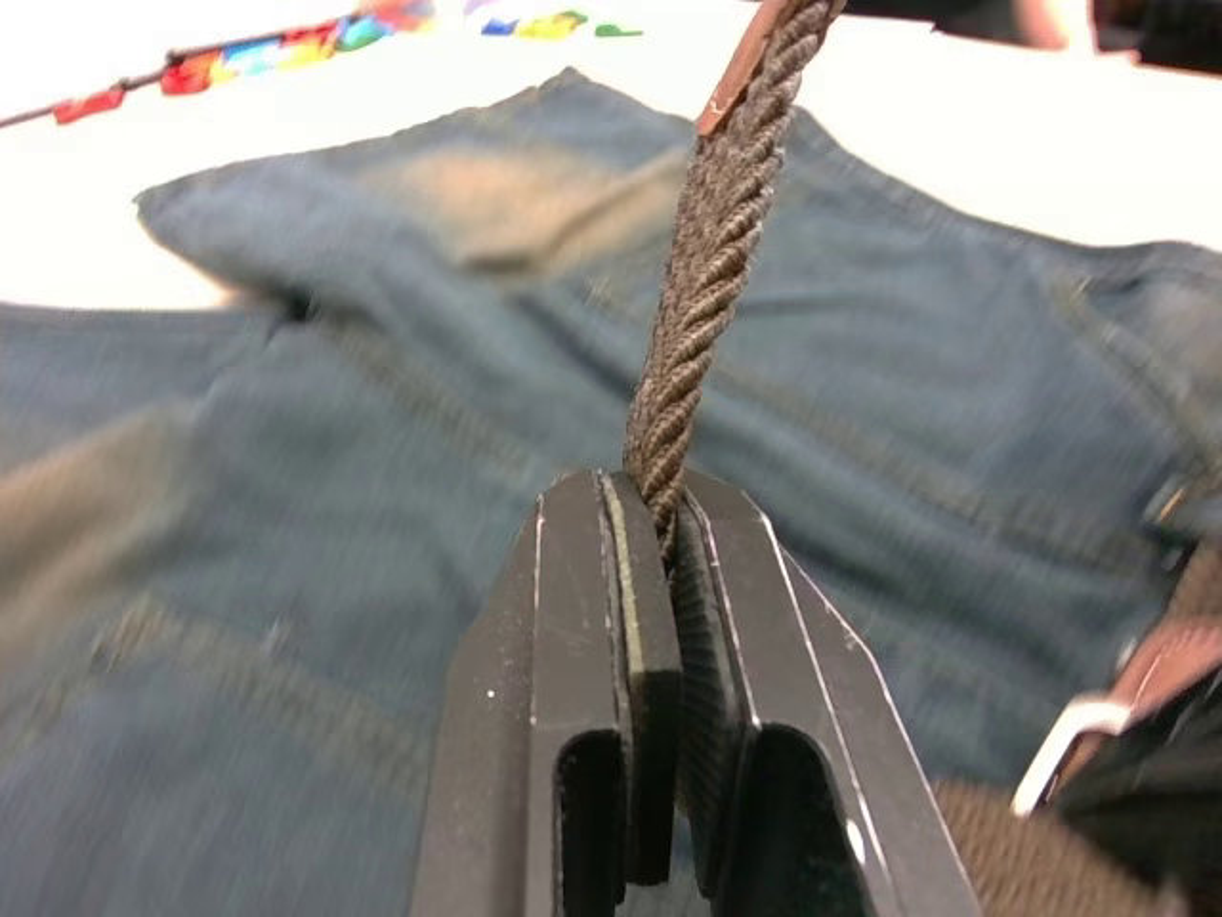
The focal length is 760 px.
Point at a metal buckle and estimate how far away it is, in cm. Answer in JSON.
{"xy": [1093, 711], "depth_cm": 15.1}
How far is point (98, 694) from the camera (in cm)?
18.6
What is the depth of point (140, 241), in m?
0.374
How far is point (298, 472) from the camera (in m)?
0.243
